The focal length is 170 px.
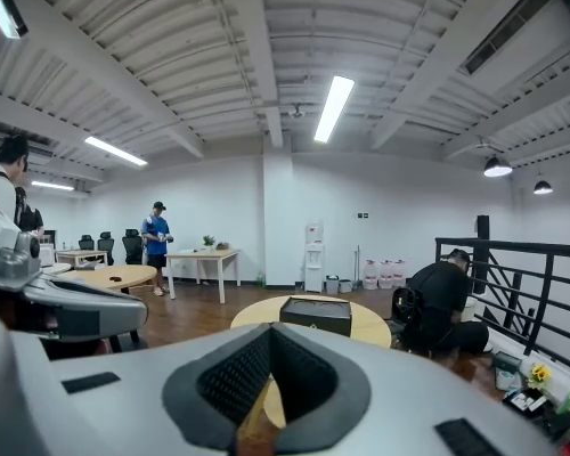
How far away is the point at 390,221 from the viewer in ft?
10.015

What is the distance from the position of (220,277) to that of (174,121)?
96.87 inches

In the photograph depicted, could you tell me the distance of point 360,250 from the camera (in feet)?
10.042

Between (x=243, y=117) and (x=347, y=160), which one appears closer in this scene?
(x=243, y=117)

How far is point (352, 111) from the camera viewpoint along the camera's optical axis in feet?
7.825

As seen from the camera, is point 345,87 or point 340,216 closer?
point 345,87

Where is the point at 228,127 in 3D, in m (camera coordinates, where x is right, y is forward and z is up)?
(-0.965, 2.744, 1.806)

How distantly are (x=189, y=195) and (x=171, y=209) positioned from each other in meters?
0.533

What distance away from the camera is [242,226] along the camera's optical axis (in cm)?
321.2

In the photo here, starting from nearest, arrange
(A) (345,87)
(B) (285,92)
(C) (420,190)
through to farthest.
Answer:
(A) (345,87) < (B) (285,92) < (C) (420,190)

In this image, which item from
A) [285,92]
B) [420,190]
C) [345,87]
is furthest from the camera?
[420,190]

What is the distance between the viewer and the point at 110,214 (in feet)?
10.798

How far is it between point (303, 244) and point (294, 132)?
2.151 m

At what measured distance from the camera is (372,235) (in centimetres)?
306.5

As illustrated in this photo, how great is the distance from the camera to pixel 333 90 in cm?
141.2

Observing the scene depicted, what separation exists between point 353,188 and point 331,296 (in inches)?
77.95

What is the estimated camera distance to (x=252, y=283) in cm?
318.4

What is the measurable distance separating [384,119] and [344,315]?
3.141 m

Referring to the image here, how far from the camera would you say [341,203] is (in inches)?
123.09

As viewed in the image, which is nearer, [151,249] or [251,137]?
[151,249]

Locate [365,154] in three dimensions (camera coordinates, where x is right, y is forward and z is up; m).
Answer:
(1.567, 3.122, 1.435)

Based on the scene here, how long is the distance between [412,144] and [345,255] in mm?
2734

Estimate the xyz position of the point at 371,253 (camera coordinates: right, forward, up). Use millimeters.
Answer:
(1609, 3044, -459)
